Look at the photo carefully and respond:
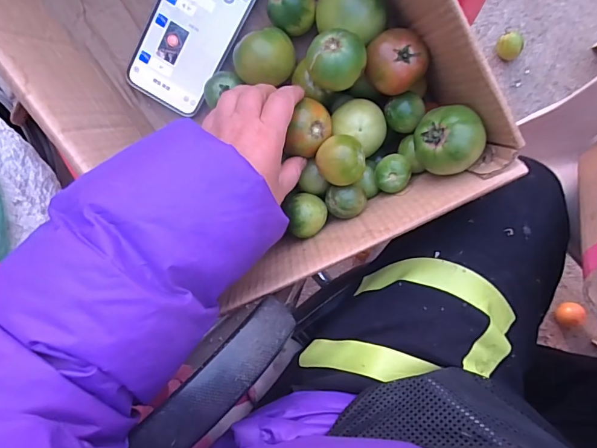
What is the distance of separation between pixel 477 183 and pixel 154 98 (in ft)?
1.074

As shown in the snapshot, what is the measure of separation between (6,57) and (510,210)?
0.440 metres

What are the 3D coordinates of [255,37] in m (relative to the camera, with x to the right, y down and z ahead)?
(-0.039, -0.171, 0.371)

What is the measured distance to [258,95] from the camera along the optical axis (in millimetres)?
323

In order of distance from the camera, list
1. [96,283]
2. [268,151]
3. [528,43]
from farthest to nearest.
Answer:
[528,43] → [268,151] → [96,283]

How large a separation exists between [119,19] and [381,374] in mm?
427

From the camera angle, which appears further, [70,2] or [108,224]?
[70,2]

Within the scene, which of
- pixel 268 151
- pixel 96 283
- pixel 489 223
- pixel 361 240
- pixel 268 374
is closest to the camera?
pixel 96 283

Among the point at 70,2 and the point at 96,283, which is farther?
the point at 70,2

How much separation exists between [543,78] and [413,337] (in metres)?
0.746

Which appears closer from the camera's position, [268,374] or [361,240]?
[361,240]

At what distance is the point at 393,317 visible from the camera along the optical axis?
366mm

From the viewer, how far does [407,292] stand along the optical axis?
0.368 m

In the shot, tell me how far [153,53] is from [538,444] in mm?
467

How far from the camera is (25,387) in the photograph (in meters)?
0.218

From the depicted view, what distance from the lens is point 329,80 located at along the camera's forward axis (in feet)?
1.134

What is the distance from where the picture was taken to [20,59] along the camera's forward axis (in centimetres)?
30.8

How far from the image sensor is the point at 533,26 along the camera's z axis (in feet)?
2.786

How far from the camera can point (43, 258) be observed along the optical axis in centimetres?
24.7

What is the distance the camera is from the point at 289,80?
39.8 centimetres

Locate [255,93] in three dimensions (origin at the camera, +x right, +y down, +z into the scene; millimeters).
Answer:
(-34, -104, 323)

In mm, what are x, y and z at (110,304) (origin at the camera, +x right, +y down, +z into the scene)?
(-110, 47, 238)

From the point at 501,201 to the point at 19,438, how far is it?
0.403 metres
